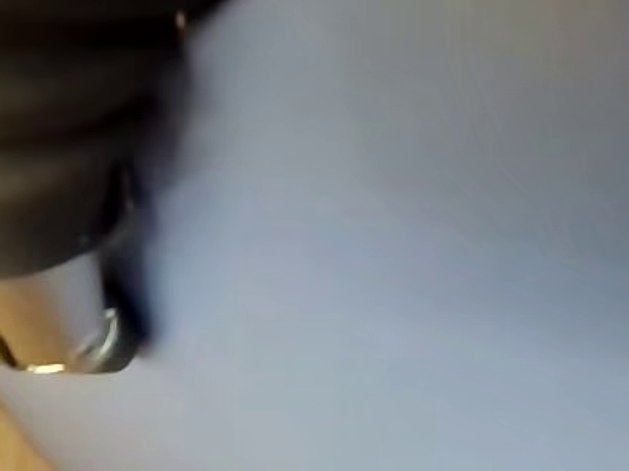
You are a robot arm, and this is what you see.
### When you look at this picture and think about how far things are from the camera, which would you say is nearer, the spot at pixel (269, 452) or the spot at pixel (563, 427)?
the spot at pixel (563, 427)

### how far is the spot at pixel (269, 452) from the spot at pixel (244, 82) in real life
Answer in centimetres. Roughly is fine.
about 8 cm

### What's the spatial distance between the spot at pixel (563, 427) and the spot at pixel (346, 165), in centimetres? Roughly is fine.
about 5 cm

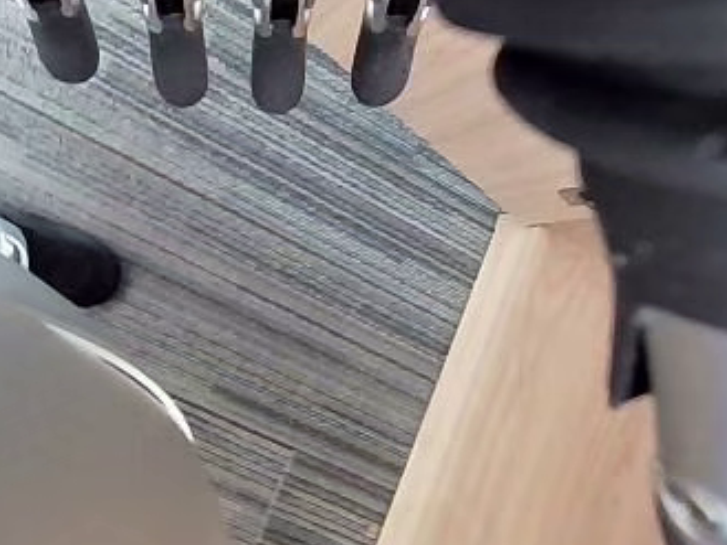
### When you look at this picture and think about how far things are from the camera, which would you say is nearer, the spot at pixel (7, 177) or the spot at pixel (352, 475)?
the spot at pixel (7, 177)

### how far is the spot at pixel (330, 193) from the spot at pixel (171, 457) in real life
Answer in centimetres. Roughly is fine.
about 53 cm

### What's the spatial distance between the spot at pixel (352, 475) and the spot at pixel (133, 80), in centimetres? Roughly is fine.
about 44 cm

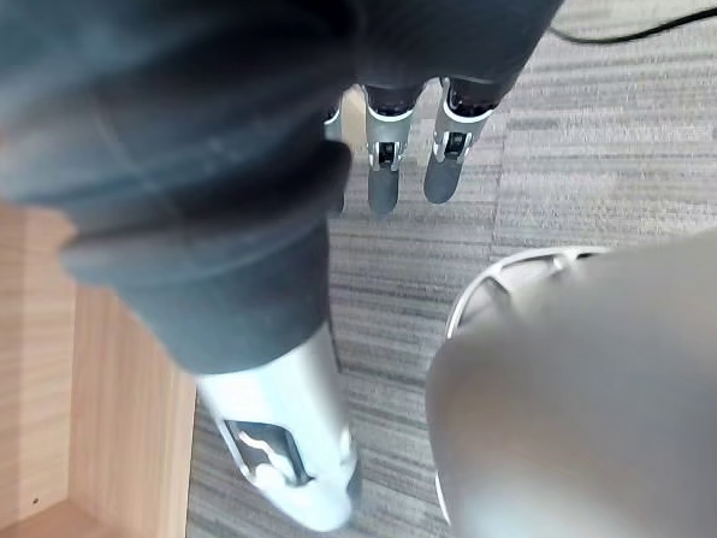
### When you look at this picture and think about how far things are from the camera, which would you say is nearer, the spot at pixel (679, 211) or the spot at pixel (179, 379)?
the spot at pixel (679, 211)

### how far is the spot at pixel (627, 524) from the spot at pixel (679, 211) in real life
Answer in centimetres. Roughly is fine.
about 54 cm

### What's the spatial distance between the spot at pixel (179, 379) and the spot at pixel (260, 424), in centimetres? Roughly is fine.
about 83 cm

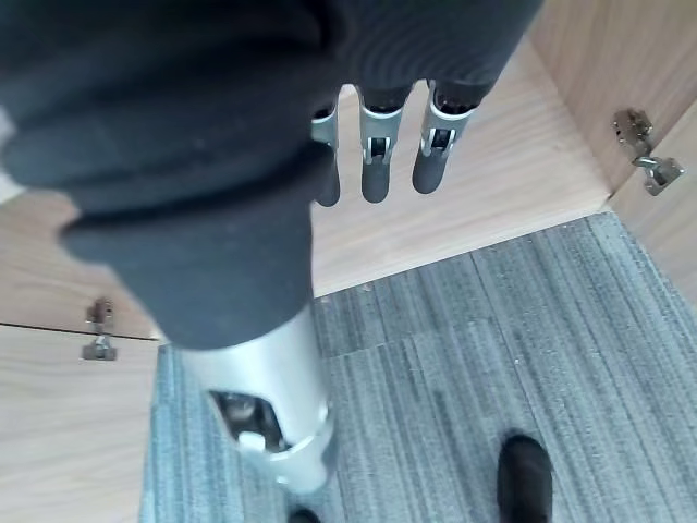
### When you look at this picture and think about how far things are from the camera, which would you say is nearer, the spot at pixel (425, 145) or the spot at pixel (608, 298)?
the spot at pixel (425, 145)

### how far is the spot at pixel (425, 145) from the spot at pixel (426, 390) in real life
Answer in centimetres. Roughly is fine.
about 47 cm

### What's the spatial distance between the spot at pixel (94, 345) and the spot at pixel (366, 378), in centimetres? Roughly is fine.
about 45 cm

